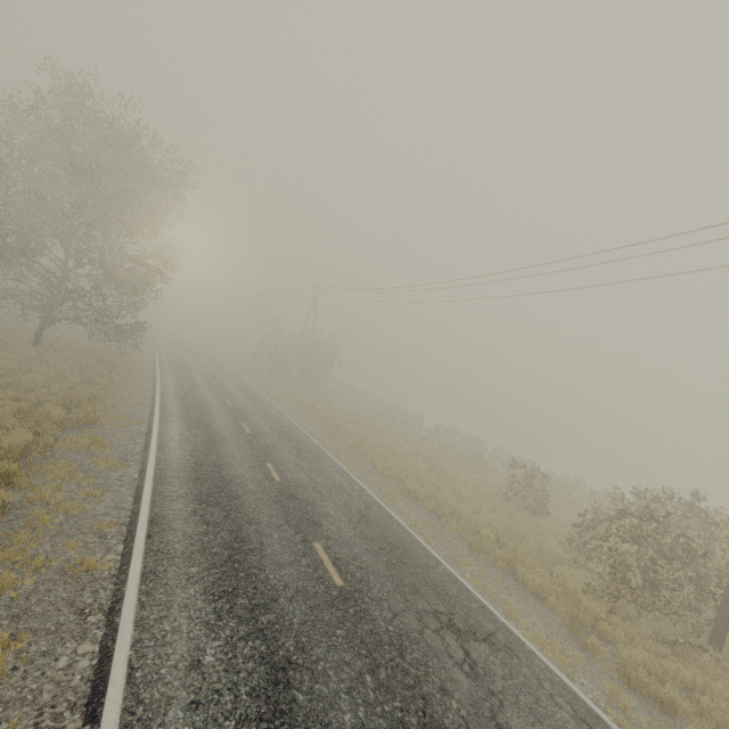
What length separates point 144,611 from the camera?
546cm

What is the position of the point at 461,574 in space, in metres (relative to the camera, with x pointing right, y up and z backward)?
(2.59, -5.59, -9.70)

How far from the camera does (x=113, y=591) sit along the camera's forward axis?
579 cm

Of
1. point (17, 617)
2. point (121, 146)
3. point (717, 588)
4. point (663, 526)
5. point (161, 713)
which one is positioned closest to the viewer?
point (161, 713)

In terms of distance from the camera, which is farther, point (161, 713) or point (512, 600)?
point (512, 600)

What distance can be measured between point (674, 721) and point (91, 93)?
28.4m

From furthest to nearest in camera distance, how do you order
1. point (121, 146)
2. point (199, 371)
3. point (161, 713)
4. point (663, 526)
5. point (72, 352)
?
point (199, 371)
point (72, 352)
point (121, 146)
point (663, 526)
point (161, 713)

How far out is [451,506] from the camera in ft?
47.0

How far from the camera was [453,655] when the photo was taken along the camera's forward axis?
249 inches

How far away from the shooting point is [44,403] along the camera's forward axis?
43.3 feet

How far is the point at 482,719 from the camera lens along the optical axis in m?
5.22

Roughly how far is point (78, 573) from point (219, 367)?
1228 inches

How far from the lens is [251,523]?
8.63 meters

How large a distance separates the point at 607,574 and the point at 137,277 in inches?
985

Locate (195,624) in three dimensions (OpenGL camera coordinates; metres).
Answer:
(-2.52, -3.88, -5.44)

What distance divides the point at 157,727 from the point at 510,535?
11.8 metres

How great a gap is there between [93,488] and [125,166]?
17234 millimetres

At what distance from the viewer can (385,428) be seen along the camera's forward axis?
28.4m

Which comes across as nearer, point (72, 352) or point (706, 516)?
point (706, 516)

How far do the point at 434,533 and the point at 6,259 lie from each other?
2257 cm

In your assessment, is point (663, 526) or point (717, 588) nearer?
point (717, 588)

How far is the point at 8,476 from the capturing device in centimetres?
786
